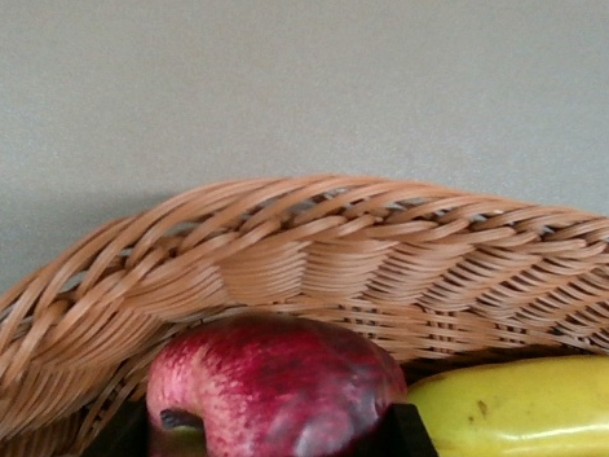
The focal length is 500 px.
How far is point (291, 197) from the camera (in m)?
0.125
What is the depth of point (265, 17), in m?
0.182
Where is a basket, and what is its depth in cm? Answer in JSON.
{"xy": [309, 258], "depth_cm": 14.2}
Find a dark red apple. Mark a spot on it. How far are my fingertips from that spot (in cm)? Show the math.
Where the fingertips would meet: at (268, 440), depth ≈ 16.4 cm
Dark red apple: at (270, 434), depth ≈ 12.0 cm
Ahead = object depth - fingertip depth = 12.0 - 16.4 = -4.4 cm
Right of the fingertips ≈ 0.3 cm
Down from the fingertips ≈ -1.8 cm
Straight-line distance = sqrt(ahead^2 + right^2 + down^2) = sqrt((-4.4)^2 + 0.3^2 + (-1.8)^2) = 4.8 cm
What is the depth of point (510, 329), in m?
0.195
